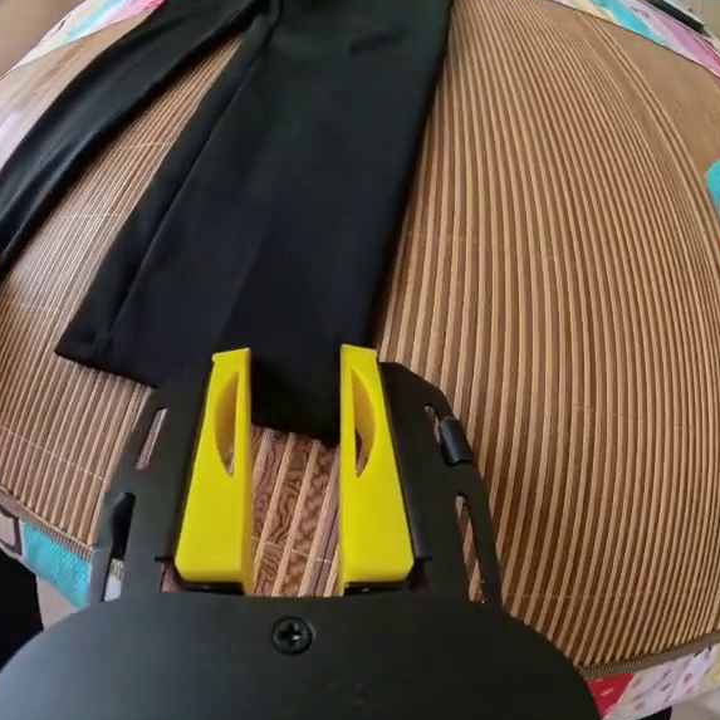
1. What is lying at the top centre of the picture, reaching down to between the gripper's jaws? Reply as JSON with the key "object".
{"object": "black garment"}
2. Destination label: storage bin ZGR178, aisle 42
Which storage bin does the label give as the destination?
The storage bin is ZGR178.
3. how far away is the bamboo mat near (568, 277) from the camera in this shot
[metres] Format: JSON
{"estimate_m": 0.16}
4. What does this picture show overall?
A black and yellow gripper reaches towards the end of a black garment laid out on a brown striped mat.
5. Please compute the straight-line distance between the bamboo mat near (568, 277) and pixel (133, 354). [metres] Format: JSON
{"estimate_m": 0.22}
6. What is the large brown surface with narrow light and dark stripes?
It is a bamboo-style slatted mat.
